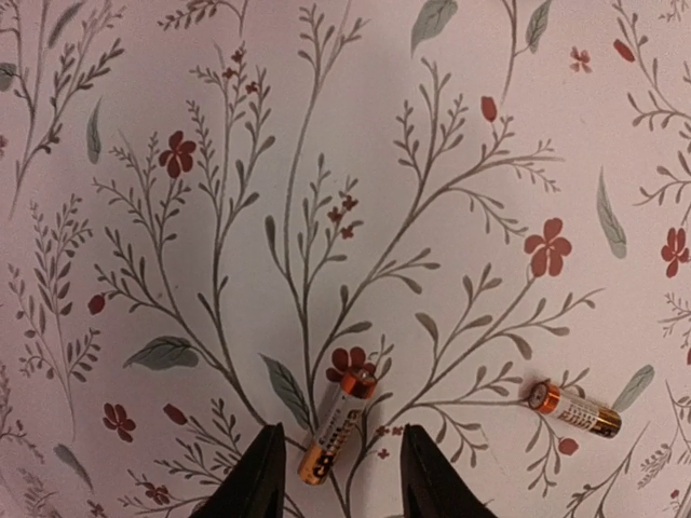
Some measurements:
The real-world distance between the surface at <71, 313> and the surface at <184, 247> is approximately 5.9 cm.
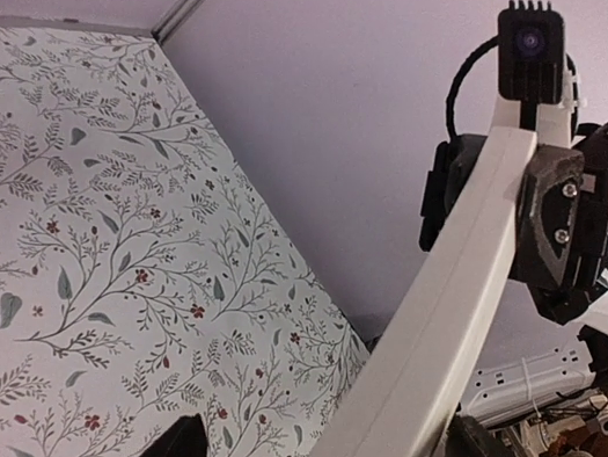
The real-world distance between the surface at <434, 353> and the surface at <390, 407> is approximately 1.6 cm.
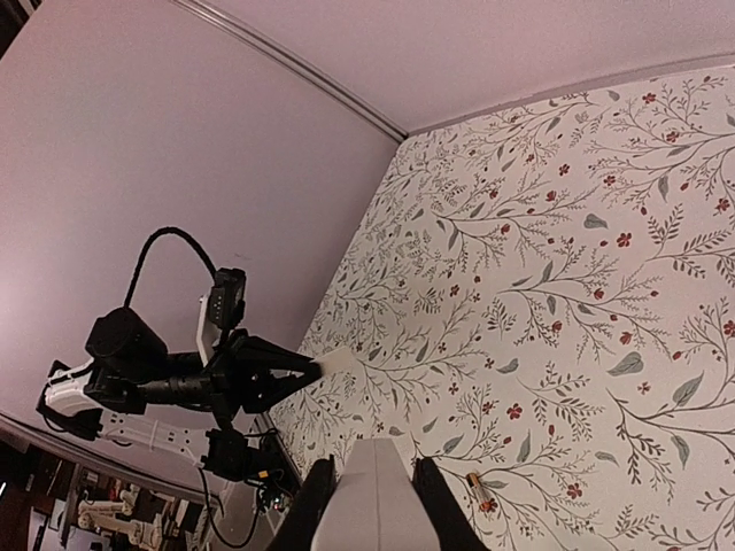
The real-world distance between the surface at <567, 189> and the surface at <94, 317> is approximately 86.7 cm.
